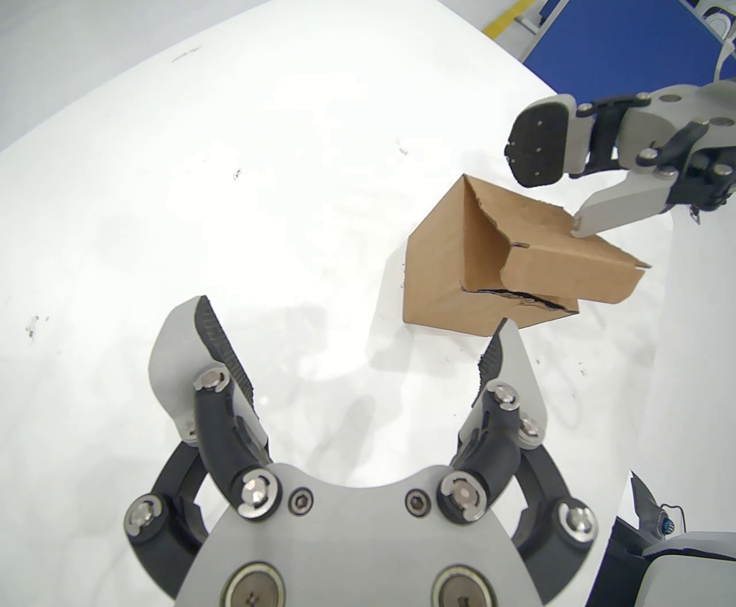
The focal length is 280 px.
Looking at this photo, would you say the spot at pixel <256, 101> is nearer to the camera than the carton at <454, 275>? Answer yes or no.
No.
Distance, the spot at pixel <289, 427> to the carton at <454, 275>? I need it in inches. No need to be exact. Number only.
6
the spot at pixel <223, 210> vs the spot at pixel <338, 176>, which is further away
spot at pixel <338, 176>
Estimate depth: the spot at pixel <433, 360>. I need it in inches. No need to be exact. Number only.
9
